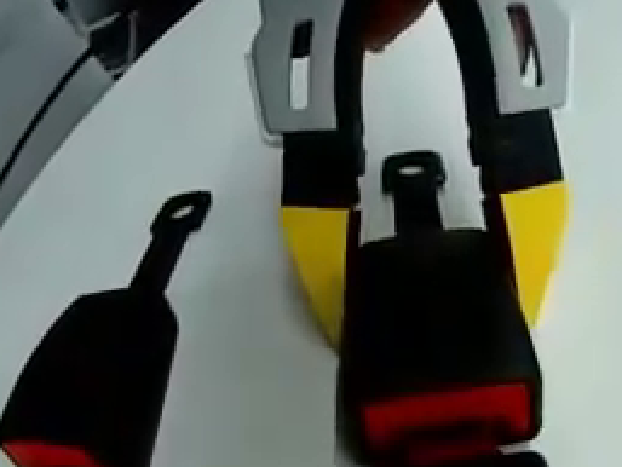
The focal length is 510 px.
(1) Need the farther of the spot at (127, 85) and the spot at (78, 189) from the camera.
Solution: spot at (127, 85)
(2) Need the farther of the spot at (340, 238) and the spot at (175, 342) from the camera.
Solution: spot at (175, 342)
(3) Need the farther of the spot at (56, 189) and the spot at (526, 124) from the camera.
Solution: spot at (56, 189)
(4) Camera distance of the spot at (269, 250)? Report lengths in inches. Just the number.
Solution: 8.7
